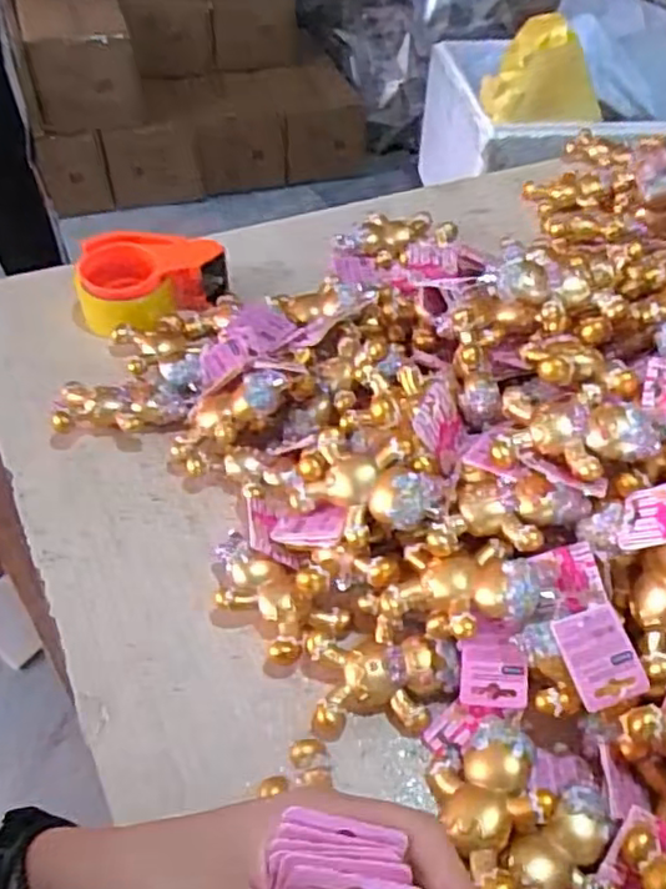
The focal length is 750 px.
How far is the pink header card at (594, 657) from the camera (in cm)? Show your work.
Endpoints: (579, 612), (620, 703)
True size ≈ 6.4 cm
Size in pixels = √((620 - 579)² + (703 - 612)²) = 100 px
Depth = focal length × true size / size in pixels = 750 × 6.4 / 100 = 48.0 cm
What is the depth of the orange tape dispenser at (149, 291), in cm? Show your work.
Endpoints: (73, 280), (221, 280)
True size ≈ 15.2 cm
Size in pixels = 221 - 73 = 148 px
Depth = focal length × true size / size in pixels = 750 × 15.2 / 148 = 77.0 cm
